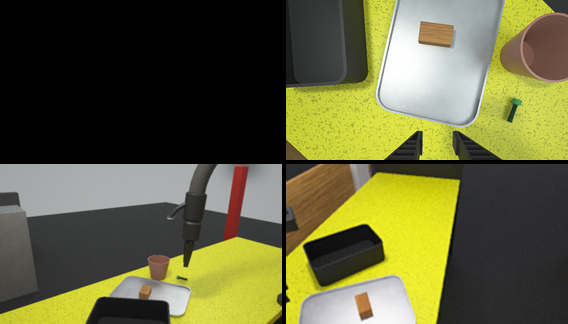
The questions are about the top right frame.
(1) What left-right shift would put the TCP in line with the cup at (540, 49)? Tell me briefly.
Solution: Just about 7.3 inches right.
(2) Looking at this frame, how far are the fingertips from the bin at (324, 43)? Tell me briefly.
Solution: Estimated at 10.4 inches.
(3) Estimate depth: the block at (435, 34). Tell me briefly.
Solution: Depth: 9.5 inches.
(4) Advance the TCP 3 inches along its approach direction: would it remain short of the cup at (540, 49)? Write 1 for yes and 0 for no.
Solution: 1
(5) Please tell me if, in the camera image, the end effector must shift up or down to be aimed at the block at (435, 34). Tell me briefly.
Solution: Direction: up.
